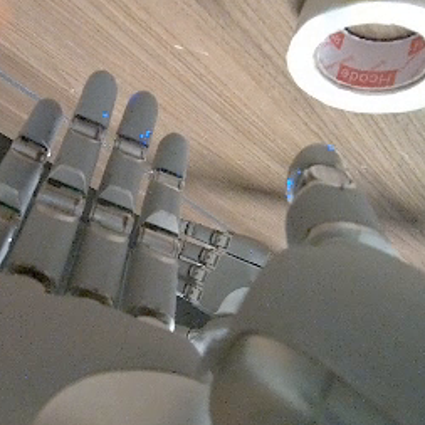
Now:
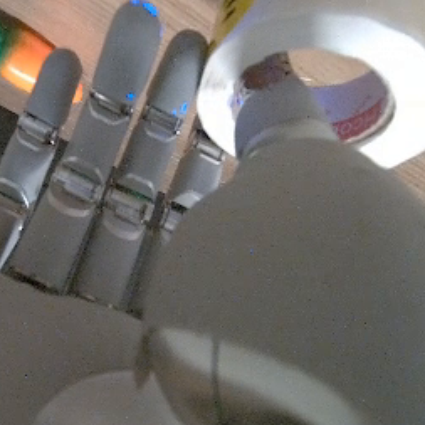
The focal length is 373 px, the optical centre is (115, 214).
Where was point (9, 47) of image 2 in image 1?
out of view
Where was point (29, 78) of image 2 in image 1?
out of view
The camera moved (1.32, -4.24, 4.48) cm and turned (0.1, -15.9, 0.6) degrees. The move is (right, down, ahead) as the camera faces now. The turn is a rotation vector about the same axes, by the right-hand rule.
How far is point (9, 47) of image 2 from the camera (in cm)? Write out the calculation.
In image 1: out of view, so can't triangulate
Depth by eye: about 27.2 cm
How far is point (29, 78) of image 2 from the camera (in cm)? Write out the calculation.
In image 1: out of view, so can't triangulate
Depth by eye: about 28.2 cm
